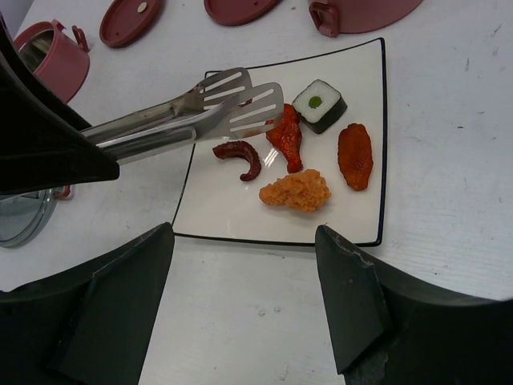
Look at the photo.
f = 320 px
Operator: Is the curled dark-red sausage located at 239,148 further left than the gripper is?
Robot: Yep
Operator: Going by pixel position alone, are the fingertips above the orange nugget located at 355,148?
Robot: Nope
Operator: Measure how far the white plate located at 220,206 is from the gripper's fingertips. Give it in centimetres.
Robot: 19.5 centimetres
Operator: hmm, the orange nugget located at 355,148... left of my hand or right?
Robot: Right
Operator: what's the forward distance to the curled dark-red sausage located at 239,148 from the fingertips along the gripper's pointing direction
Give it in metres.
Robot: 0.176 metres
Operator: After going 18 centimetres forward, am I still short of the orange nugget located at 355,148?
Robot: Nope
